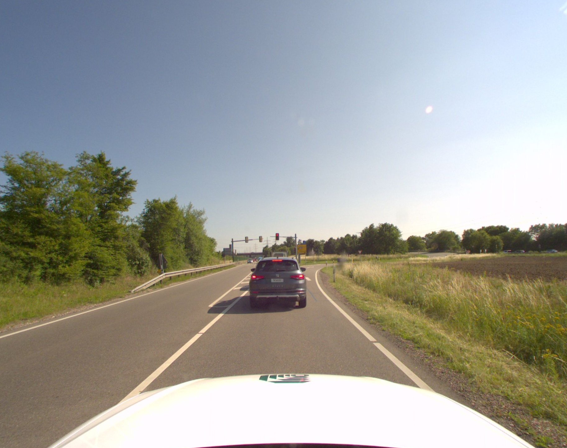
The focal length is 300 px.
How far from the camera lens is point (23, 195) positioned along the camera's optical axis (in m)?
13.2

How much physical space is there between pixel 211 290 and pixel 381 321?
9.78m

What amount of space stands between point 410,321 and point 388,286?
635 centimetres

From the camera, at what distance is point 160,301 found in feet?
36.9

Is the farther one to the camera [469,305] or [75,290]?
[75,290]

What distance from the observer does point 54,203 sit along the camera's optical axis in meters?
15.1

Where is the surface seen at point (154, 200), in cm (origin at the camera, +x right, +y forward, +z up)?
(-1143, 2707, 198)

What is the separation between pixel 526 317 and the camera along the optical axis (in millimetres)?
5292

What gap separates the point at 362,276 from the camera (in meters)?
18.4

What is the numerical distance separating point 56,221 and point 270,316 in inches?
491

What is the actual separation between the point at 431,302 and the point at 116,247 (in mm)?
17310

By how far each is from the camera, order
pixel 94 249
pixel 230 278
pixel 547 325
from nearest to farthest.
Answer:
pixel 547 325, pixel 94 249, pixel 230 278

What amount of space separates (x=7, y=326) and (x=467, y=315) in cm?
1134

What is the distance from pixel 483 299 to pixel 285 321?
15.3 ft

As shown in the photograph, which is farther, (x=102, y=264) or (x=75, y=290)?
(x=102, y=264)

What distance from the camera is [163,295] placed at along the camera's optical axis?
42.4 ft

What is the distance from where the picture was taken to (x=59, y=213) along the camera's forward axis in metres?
14.5

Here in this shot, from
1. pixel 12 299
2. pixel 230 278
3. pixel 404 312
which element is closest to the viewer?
pixel 404 312

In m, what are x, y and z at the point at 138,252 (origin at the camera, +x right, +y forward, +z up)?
(-10.46, 21.64, -2.06)

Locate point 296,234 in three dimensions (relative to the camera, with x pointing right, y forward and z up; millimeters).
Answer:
(2488, 60459, -2201)

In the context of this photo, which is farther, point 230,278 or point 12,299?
point 230,278

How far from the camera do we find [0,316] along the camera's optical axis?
786 centimetres

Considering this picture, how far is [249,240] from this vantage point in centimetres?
7057
